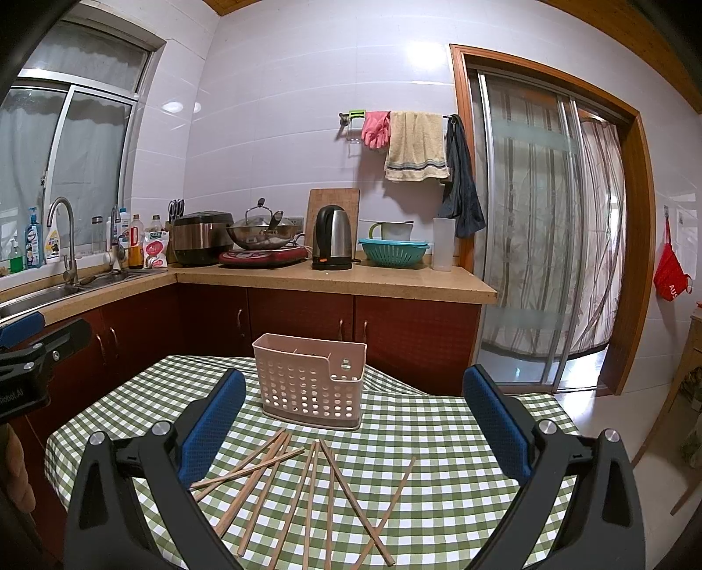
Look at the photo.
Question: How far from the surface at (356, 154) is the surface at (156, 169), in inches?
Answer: That's roughly 47.4 in.

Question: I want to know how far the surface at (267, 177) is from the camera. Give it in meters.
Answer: Around 1.309 m.

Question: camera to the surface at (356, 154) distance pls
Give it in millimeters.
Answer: Approximately 1203 mm.

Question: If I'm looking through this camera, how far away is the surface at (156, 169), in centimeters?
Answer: The depth is 116.8 cm.

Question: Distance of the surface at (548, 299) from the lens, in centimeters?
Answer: The depth is 132.8 cm.

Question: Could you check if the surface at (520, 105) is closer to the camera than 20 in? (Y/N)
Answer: N

